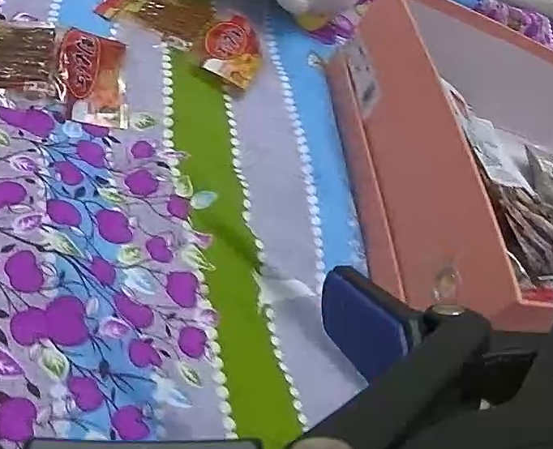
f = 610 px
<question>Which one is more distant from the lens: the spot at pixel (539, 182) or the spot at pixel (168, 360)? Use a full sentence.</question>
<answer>Out of the spot at pixel (539, 182) and the spot at pixel (168, 360), the one further from the camera is the spot at pixel (539, 182).</answer>
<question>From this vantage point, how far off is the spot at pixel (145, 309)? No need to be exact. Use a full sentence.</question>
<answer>The spot at pixel (145, 309) appears at a camera distance of 0.33 m.</answer>
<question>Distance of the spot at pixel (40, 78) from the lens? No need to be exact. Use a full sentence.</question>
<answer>The range from the camera to the spot at pixel (40, 78) is 0.39 m.</answer>
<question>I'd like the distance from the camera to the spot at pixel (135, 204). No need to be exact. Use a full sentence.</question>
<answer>The distance between the lens and the spot at pixel (135, 204) is 0.38 m.</answer>
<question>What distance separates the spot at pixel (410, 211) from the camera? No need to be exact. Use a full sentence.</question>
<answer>In camera coordinates, the spot at pixel (410, 211) has a depth of 0.41 m.</answer>
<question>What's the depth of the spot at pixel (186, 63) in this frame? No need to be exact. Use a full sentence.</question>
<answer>The estimated depth of the spot at pixel (186, 63) from the camera is 0.47 m.</answer>
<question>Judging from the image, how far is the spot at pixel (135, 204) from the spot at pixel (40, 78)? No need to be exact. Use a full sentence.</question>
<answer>The spot at pixel (40, 78) lies at a distance from the spot at pixel (135, 204) of about 0.11 m.</answer>
